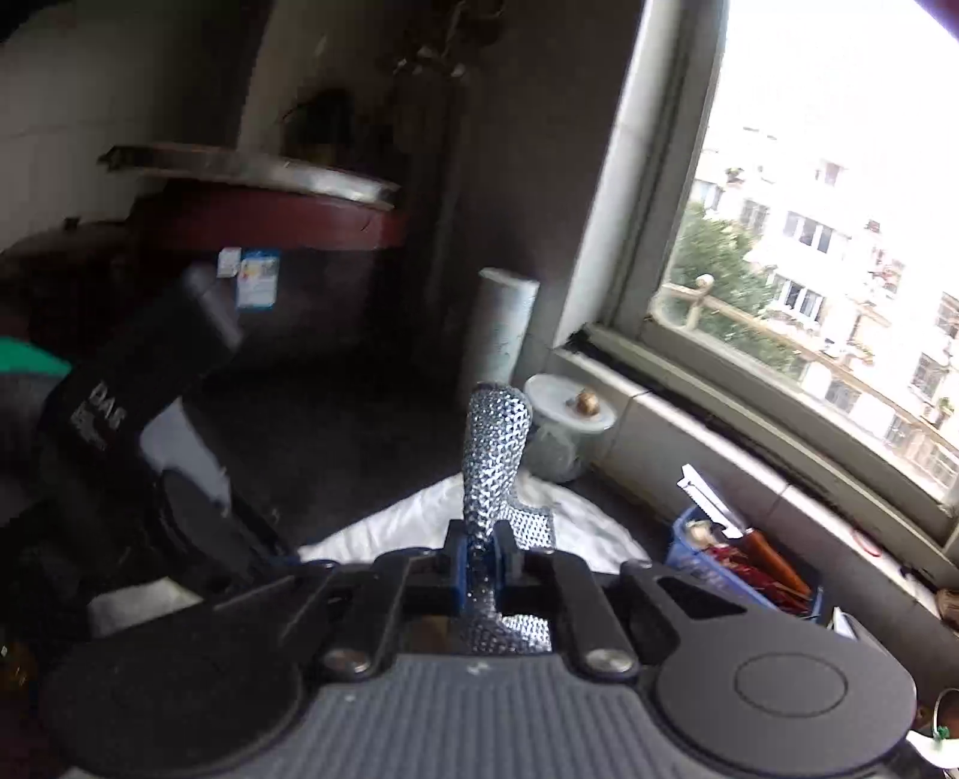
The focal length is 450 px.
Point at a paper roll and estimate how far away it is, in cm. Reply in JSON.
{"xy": [507, 296], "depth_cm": 49.9}
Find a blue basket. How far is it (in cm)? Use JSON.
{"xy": [684, 555], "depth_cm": 34.4}
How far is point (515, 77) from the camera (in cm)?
47.4
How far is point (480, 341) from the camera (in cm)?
53.2
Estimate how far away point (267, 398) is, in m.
0.474
